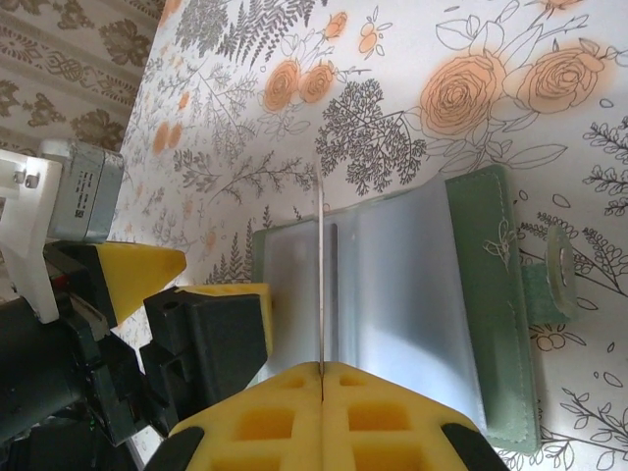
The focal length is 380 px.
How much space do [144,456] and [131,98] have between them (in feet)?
1.695

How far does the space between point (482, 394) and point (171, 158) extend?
1.197ft

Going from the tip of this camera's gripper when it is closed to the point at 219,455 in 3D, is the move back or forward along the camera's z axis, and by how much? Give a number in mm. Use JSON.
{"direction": "back", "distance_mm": 36}

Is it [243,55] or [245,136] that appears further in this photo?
[243,55]

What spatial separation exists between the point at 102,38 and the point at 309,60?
1.514 ft

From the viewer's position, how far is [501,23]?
0.167 m

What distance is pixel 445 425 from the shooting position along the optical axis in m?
0.063

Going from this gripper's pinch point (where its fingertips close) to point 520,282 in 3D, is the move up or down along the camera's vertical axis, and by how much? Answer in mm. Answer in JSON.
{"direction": "up", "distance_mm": 18}

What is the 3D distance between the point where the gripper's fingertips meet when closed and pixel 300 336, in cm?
12.2

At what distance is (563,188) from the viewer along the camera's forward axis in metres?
0.137

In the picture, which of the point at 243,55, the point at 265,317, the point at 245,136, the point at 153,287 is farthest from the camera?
the point at 243,55

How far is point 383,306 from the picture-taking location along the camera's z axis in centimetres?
17.5

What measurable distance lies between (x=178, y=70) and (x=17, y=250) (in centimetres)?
35.4

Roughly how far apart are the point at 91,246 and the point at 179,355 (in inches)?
4.68

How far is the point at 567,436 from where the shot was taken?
122 millimetres

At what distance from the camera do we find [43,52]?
519mm

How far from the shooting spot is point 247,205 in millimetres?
281

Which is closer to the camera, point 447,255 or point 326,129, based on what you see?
point 447,255

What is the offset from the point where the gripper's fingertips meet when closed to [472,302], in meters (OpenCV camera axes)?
(0.060, -0.009, 0.057)

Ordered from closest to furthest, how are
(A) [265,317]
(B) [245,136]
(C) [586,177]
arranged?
1. (C) [586,177]
2. (A) [265,317]
3. (B) [245,136]

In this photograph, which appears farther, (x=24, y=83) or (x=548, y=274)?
(x=24, y=83)

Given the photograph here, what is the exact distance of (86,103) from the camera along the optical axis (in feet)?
1.854

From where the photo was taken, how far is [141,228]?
0.421 meters

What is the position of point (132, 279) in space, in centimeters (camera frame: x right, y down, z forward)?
(-12.4, 3.0, 25.8)

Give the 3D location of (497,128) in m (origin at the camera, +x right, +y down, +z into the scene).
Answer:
(0.076, -0.045, 0.159)

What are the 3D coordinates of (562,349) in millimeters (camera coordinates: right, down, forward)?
(83, 39, 128)

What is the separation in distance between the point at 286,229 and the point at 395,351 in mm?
108
